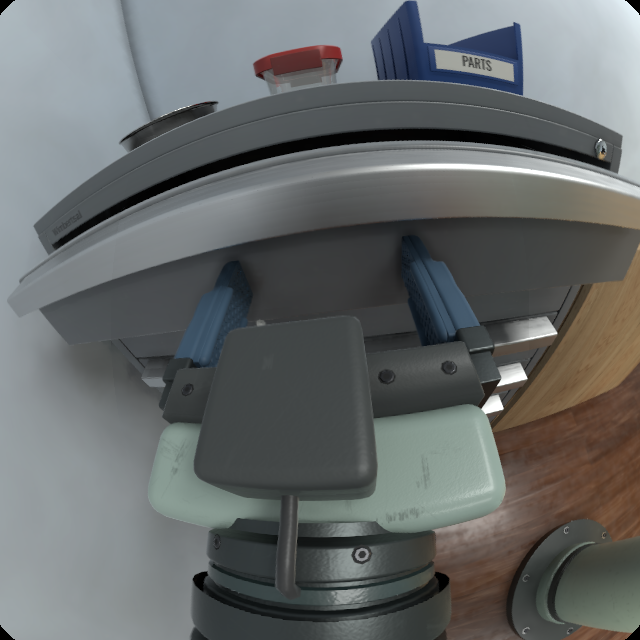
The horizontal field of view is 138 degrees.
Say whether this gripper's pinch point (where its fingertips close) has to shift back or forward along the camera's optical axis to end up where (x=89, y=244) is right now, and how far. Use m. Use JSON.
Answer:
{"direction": "back", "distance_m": 0.048}

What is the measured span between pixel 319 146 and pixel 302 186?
458mm

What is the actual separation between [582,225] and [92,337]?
44.6 cm

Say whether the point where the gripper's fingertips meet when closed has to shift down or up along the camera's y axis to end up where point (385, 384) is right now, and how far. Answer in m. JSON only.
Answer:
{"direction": "down", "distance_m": 0.049}

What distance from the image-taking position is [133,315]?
18.4 centimetres

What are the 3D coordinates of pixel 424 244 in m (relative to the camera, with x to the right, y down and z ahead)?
(0.061, -0.044, 0.143)

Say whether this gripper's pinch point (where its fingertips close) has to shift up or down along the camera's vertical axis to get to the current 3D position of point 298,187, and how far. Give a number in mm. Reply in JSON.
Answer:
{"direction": "up", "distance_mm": 17}

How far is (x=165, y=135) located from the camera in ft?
0.473

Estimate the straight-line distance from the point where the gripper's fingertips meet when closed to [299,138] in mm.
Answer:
97

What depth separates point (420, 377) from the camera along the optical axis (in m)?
0.066

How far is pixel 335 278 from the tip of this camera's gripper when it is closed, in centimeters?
1.2

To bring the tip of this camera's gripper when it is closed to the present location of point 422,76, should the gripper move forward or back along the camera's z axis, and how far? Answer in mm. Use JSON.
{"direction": "forward", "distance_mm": 30}

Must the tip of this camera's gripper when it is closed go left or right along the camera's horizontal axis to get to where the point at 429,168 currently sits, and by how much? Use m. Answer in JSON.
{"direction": "right", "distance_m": 0.040}

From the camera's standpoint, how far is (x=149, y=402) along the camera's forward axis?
0.458 m

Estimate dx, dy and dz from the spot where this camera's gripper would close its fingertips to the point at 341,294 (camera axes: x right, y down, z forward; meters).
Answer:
(0.013, 0.016, 0.015)

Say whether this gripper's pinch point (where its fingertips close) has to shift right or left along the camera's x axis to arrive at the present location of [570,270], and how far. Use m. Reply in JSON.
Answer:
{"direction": "right", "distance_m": 0.202}

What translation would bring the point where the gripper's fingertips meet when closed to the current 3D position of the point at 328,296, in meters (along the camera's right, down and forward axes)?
(0.004, 0.017, 0.017)

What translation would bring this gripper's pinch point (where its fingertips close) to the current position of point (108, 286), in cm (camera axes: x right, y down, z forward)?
(-16.7, 0.6, 0.7)

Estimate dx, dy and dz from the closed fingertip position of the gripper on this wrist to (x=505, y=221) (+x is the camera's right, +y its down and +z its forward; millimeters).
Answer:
(111, -28, -28)

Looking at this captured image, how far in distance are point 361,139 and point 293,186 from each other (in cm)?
46.5
